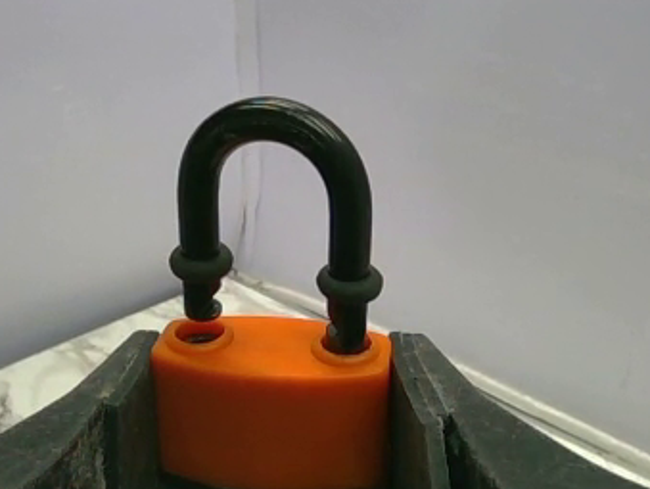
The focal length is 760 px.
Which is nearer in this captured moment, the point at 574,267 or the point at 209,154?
the point at 209,154

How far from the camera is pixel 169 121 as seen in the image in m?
0.826

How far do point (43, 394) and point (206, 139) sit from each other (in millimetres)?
633

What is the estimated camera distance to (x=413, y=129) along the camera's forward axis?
2.487ft

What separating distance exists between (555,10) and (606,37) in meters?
0.050

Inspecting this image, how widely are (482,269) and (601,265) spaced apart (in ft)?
0.393

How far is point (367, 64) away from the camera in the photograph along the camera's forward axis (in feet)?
2.537

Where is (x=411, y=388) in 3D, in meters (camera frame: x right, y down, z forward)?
(0.013, 0.022, 0.115)

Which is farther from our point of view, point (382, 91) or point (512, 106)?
point (382, 91)

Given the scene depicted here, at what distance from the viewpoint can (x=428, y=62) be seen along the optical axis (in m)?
0.726

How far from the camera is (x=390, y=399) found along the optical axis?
0.422 ft

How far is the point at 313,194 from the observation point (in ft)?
2.863

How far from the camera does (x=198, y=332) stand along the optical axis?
13.2 cm

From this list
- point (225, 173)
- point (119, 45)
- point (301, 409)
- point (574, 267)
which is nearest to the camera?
point (301, 409)

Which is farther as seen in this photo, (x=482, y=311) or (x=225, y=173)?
(x=225, y=173)

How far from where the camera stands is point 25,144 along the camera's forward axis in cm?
70.0

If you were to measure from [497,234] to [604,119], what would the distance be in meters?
0.150

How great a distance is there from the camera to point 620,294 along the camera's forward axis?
66.7cm

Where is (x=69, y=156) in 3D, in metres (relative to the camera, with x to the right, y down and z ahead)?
(-0.252, -0.087, 0.741)

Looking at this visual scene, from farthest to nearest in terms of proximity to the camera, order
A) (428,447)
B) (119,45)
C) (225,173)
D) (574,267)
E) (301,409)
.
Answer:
(225,173) > (119,45) > (574,267) > (301,409) > (428,447)

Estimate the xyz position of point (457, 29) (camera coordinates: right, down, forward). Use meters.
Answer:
(0.122, -0.198, 0.698)

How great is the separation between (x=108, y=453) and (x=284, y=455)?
0.038 meters

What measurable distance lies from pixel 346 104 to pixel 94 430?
730 millimetres
